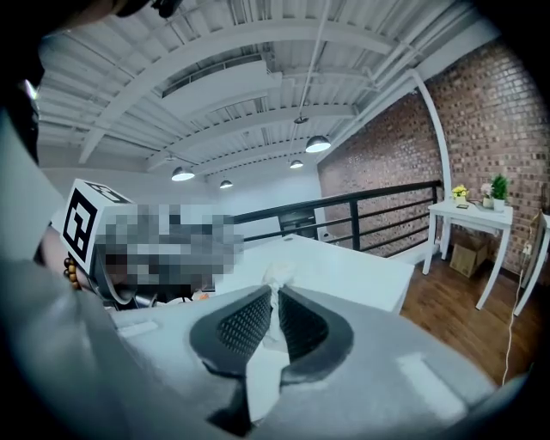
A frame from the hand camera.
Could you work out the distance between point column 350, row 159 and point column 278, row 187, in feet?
10.2 feet
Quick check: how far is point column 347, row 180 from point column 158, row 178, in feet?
18.9 feet
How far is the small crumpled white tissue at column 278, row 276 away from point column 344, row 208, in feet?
16.0 feet
